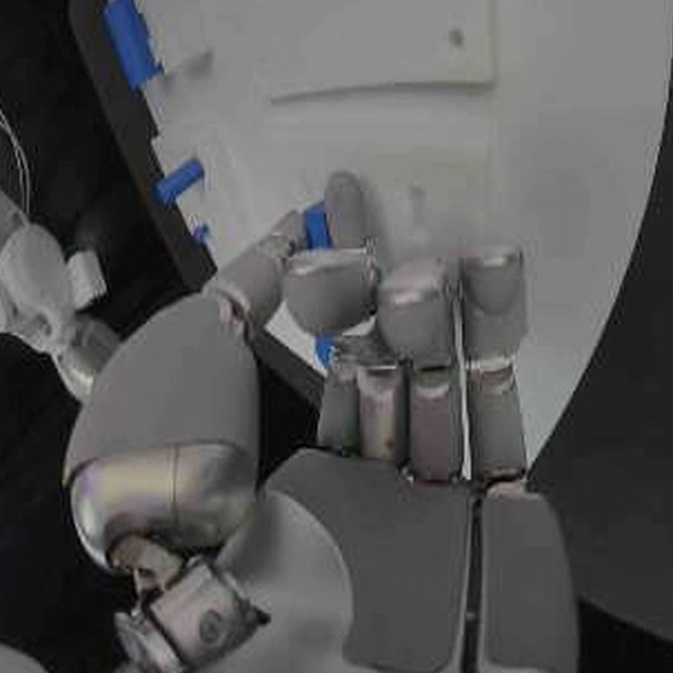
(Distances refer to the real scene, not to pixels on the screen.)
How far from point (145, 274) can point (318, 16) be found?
1.50m

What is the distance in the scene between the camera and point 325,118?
12.5 centimetres

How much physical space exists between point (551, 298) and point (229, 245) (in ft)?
0.83

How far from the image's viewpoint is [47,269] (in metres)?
0.21

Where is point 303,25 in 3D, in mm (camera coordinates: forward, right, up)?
(93, -12, 96)

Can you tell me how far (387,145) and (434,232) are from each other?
0.107 ft

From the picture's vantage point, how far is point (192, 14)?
0.12m

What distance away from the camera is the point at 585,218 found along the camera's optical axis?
0.255ft

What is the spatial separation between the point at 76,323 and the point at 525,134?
39.3 cm

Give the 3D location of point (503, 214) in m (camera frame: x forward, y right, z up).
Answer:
(0.098, 0.061, 0.034)

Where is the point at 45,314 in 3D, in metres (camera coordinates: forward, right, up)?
(0.218, -0.289, 0.006)

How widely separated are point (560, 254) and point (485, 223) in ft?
0.10

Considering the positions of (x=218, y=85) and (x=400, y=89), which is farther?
(x=218, y=85)

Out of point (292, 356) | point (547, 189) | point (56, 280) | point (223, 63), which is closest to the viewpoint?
point (547, 189)

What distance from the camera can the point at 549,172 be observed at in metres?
0.08

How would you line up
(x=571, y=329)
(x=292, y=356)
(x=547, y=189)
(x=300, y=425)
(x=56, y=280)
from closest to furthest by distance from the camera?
1. (x=547, y=189)
2. (x=571, y=329)
3. (x=56, y=280)
4. (x=292, y=356)
5. (x=300, y=425)

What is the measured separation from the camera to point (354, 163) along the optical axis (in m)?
0.12

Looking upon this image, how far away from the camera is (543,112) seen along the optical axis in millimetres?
69

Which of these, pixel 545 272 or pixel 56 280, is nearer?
pixel 545 272

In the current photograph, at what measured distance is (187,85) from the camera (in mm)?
181

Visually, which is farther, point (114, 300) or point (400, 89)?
point (114, 300)

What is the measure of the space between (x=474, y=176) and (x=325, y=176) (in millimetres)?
72

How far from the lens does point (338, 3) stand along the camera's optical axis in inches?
3.11
